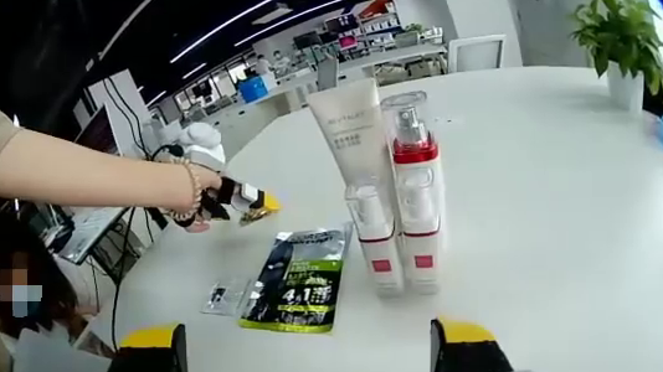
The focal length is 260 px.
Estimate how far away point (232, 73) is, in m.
4.88
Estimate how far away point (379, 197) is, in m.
0.18
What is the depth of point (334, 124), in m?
0.21
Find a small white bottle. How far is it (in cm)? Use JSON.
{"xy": [366, 199], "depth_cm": 17.8}
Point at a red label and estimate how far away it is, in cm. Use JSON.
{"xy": [422, 261], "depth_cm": 19.0}
